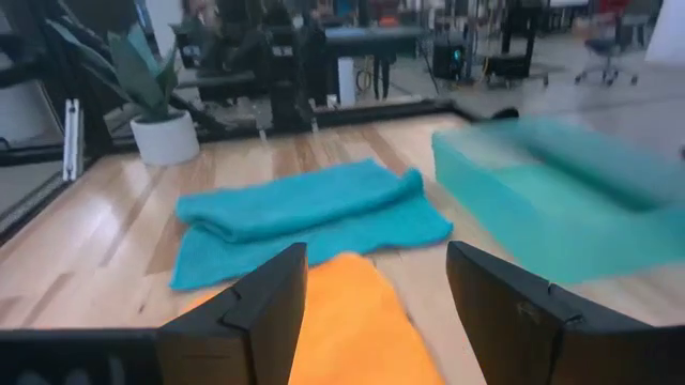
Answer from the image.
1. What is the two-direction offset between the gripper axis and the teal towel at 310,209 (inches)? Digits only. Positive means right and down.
(-1.9, 4.0)
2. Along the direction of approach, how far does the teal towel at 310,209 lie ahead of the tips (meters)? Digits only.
0.274
